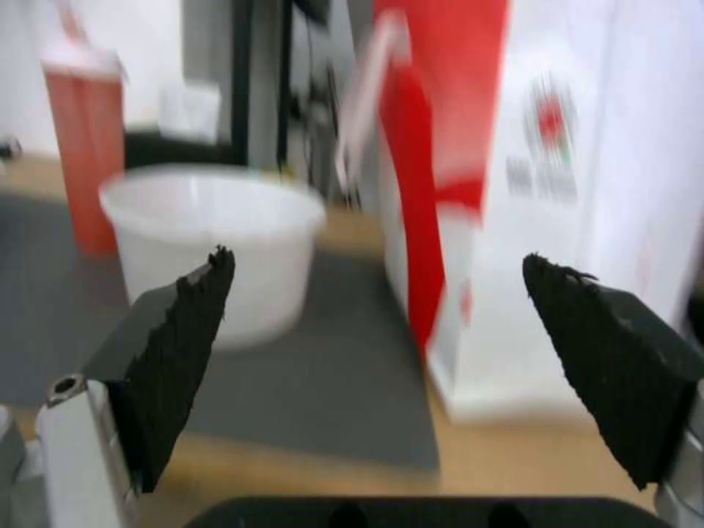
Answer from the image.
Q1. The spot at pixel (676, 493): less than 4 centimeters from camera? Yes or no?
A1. No.

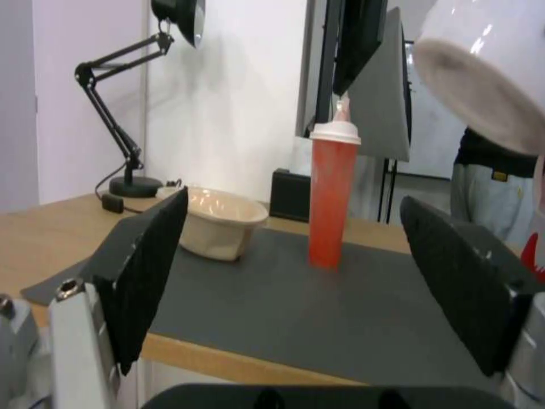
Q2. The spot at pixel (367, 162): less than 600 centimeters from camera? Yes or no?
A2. Yes.

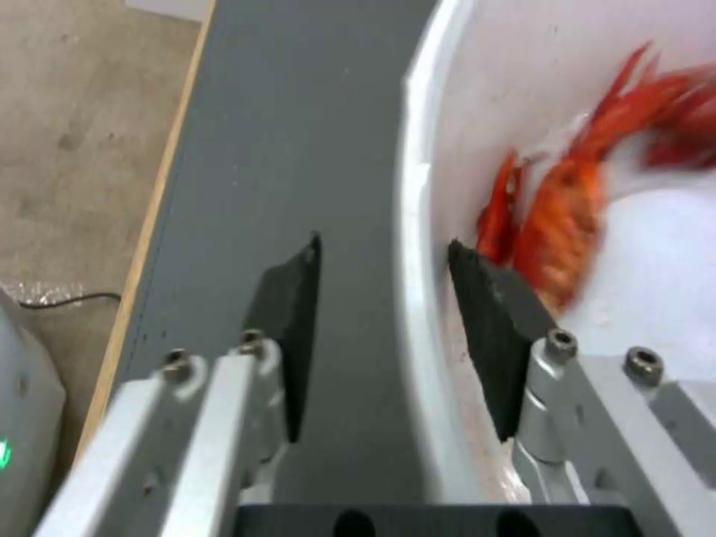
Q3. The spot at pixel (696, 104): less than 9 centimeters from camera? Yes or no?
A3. No.

